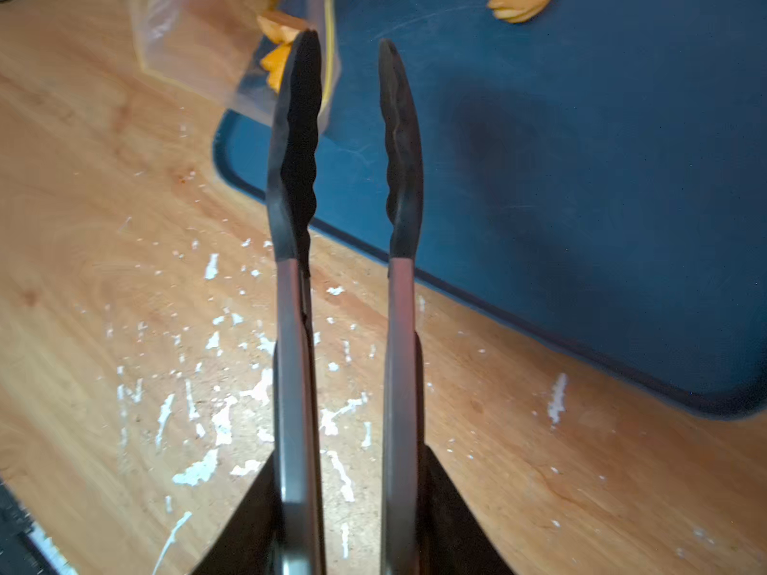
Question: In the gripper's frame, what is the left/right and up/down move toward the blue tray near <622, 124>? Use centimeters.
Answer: right: 17.4cm, up: 7.9cm

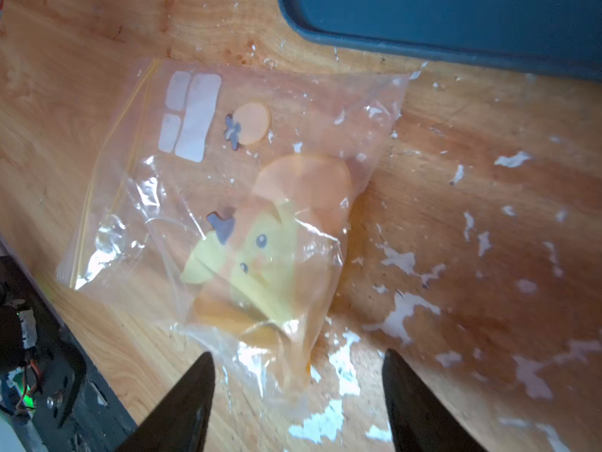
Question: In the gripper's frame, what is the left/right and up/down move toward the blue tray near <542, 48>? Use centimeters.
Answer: right: 9.8cm, up: 10.0cm

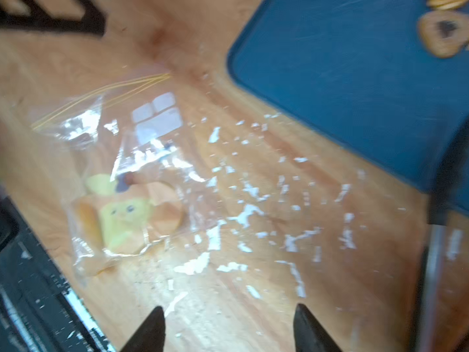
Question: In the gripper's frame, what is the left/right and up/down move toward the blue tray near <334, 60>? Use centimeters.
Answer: right: 11.7cm, up: 10.0cm

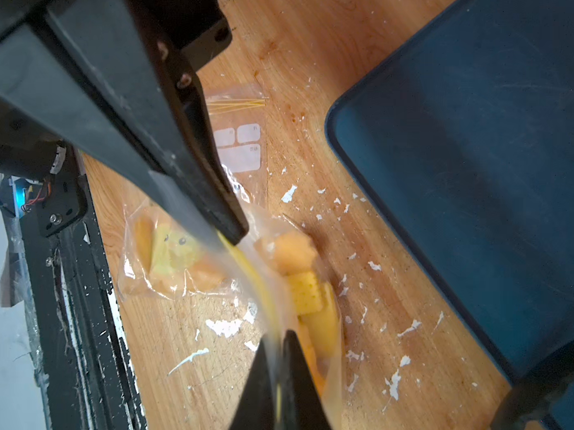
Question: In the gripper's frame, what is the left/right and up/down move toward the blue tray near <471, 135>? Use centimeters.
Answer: right: 16.7cm, up: 1.8cm

